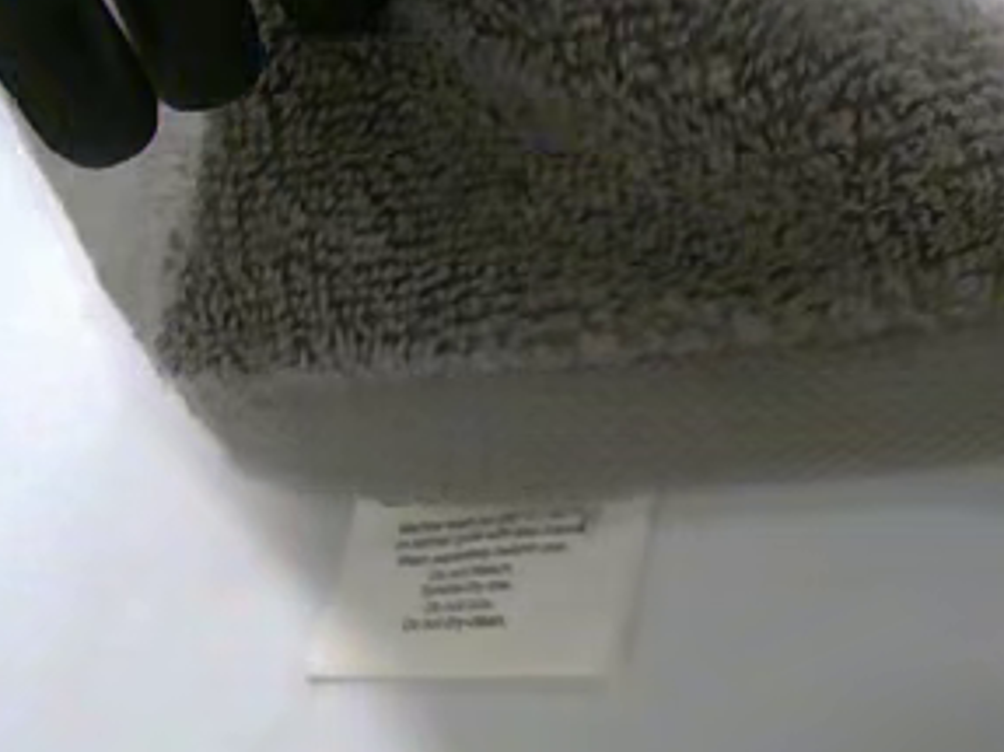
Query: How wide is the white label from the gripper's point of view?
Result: about 2.3 cm
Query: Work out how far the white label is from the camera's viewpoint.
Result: about 17.2 cm
